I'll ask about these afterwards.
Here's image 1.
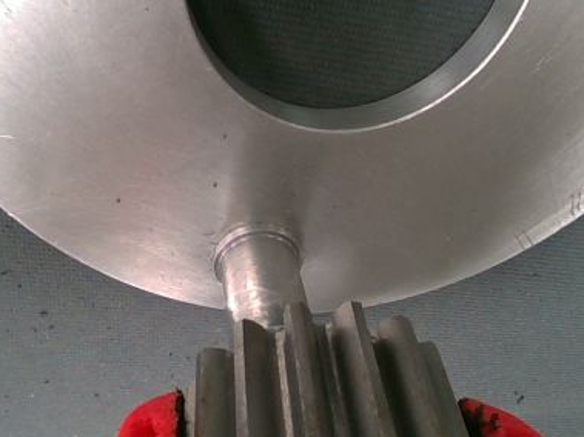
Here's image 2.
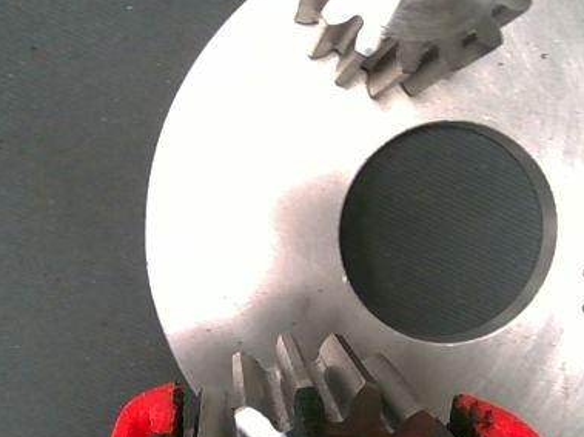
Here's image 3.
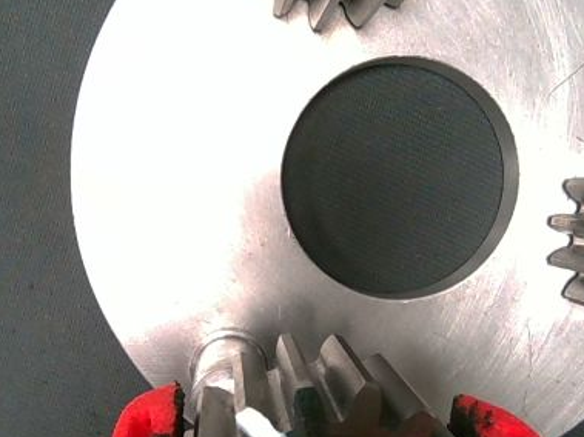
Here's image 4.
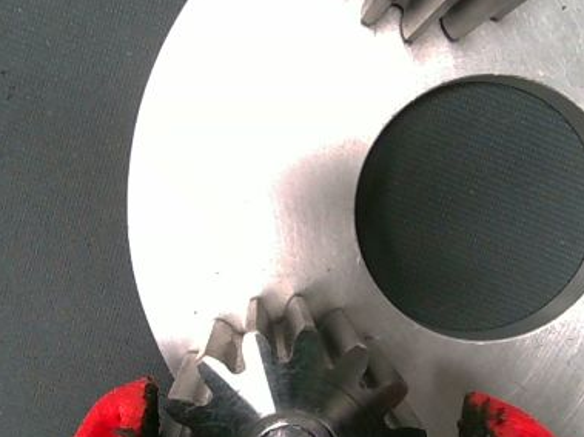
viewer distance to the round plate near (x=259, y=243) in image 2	5.6 inches
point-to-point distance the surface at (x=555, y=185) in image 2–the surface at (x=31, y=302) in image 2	5.2 inches
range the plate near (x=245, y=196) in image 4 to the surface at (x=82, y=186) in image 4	1.5 inches
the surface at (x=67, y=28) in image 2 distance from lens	5.7 inches
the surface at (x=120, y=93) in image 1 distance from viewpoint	3.6 inches
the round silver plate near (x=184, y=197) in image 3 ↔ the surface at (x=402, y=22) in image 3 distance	2.4 inches
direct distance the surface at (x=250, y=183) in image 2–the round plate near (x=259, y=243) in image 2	0.6 inches
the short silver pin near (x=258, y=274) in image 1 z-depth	4.1 inches
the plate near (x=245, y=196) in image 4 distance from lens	4.5 inches
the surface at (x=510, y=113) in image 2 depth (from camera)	5.9 inches
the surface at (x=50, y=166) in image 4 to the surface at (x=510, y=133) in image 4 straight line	3.9 inches
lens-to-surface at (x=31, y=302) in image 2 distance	5.6 inches
